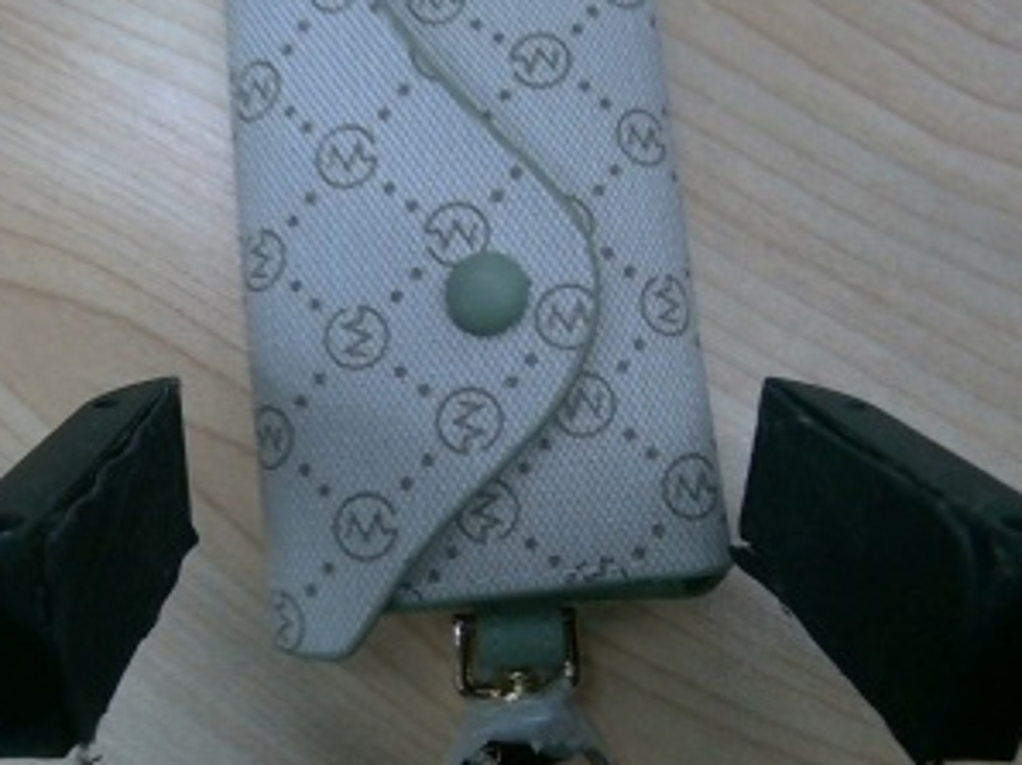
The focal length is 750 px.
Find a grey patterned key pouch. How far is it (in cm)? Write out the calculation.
Location: (488, 457)
Opposite edges: (249, 312), (686, 272)
Size in the image = √((686 - 249)² + (312 - 272)²) = 439 px
True size ≈ 5.9 cm
Distance from the camera = focal length × true size / size in the image = 750 × 5.9 / 439 = 10.1 cm
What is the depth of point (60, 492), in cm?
6.6
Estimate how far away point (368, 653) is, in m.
0.116
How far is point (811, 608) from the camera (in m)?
0.080
